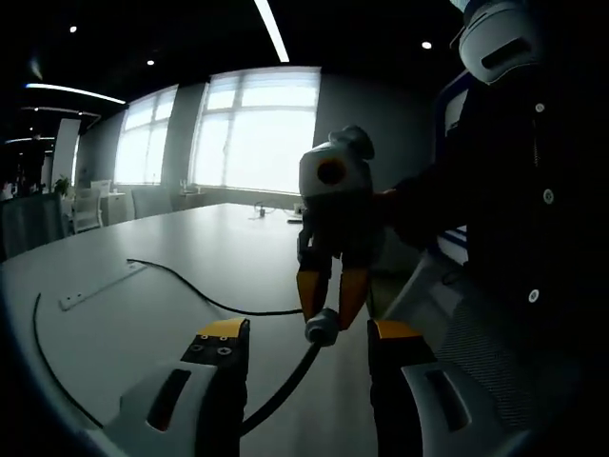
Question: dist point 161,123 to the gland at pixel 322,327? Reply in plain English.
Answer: Best guess: 4.05 metres.

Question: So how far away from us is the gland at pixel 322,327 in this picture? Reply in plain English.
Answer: Maybe 0.12 metres.

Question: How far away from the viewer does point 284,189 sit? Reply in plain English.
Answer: That's 2.50 metres.

